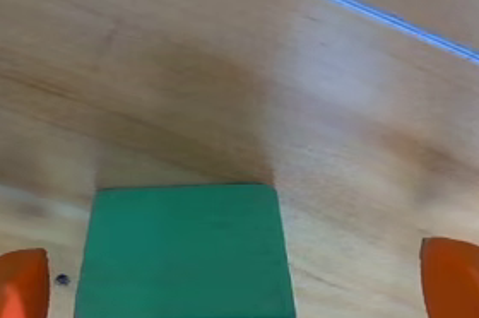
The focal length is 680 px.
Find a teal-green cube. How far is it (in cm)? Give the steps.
Location: (185, 294)
Edge pixels: (76, 312), (293, 312)
Size in pixels = 293 − 76 = 217 px
True size ≈ 3.8 cm
Distance from the camera = focal length × true size ÷ size in pixels = 680 × 3.8 ÷ 217 = 11.9 cm
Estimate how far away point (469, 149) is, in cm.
14.4
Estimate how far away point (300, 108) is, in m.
0.138
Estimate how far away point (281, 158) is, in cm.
14.6
